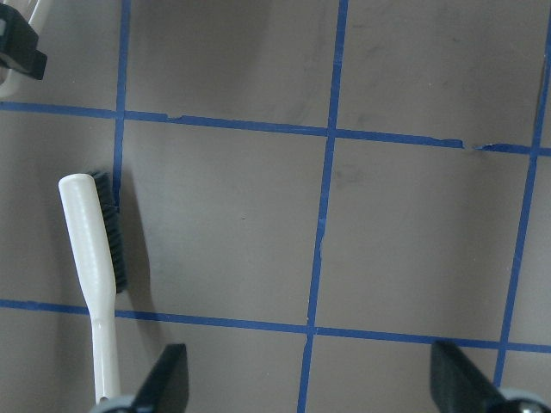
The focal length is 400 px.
The distance between the lens and the surface at (64, 263) is 18.9 inches.
The depth of the surface at (218, 216) is 18.6 inches.
From the viewpoint of this photo, the surface at (154, 302) is 19.1 inches away.
